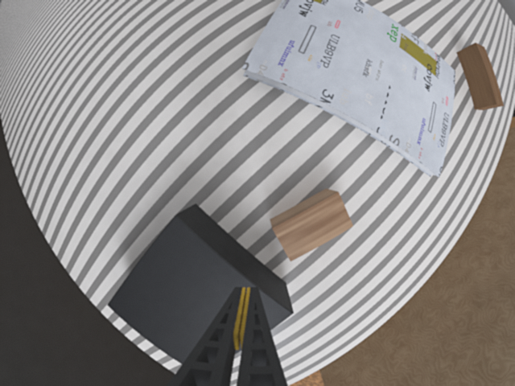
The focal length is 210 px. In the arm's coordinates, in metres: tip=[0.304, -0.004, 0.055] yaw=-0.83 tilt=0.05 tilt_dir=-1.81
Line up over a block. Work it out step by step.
Block: at (311, 223)
Spot straight below the gripper: (250, 251)
Gap right in the picture ≈ 0.044 m
Gap up in the picture ≈ 0.029 m
Picture right, in the arm's axes = (cos(yaw), sin(yaw)) = (cos(-0.83), sin(-0.83)) = (0.675, -0.738)
Picture up, in the arm's axes = (-sin(yaw), cos(yaw)) = (0.738, 0.675)
Move = gap right × picture right + gap up × picture up = 0.044 × (0.675, -0.738) + 0.029 × (0.738, 0.675) = (0.051, -0.013) m
Target = tip + move = (0.304, -0.004) + (0.051, -0.013) = (0.355, -0.017) m
Length of the move = √(0.051² + (-0.013)²) = 0.053 m
Lined up to begin with (within 0.02 m)? 0.053 ≥ 0.02, so no
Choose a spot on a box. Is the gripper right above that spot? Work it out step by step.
Box: at (192, 284)
Spot straight below the gripper: (250, 251)
Gap right in the picture ≈ -0.037 m
Gap up in the picture ≈ -0.006 m
Picture right, in the arm's axes = (cos(yaw), sin(yaw)) = (cos(-0.83), sin(-0.83)) = (0.675, -0.738)
Picture up, in the arm's axes = (-sin(yaw), cos(yaw)) = (0.738, 0.675)
Move = gap right × picture right + gap up × picture up = -0.037 × (0.675, -0.738) + (-0.006) × (0.738, 0.675) = (-0.029, 0.023) m
Target = tip + move = (0.304, -0.004) + (-0.029, 0.023) = (0.275, 0.019) m
Length of the move = √((-0.029)² + 0.023²) = 0.037 m
Lined up (within 0.02 m)? 0.037 ≥ 0.02, so no
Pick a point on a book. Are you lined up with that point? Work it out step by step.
Book: at (360, 74)
Spot straight below the gripper: (250, 251)
Gap right in the picture ≈ 0.095 m
Gap up in the picture ≈ 0.146 m
Picture right, in the arm's axes = (cos(yaw), sin(yaw)) = (cos(-0.83), sin(-0.83)) = (0.675, -0.738)
Picture up, in the arm's axes = (-sin(yaw), cos(yaw)) = (0.738, 0.675)
Move = gap right × picture right + gap up × picture up = 0.095 × (0.675, -0.738) + 0.146 × (0.738, 0.675) = (0.172, 0.028) m
Target = tip + move = (0.304, -0.004) + (0.172, 0.028) = (0.476, 0.024) m
Length of the move = √(0.172² + 0.028²) = 0.174 m
Lined up (within 0.02 m)? 0.174 ≥ 0.02, so no
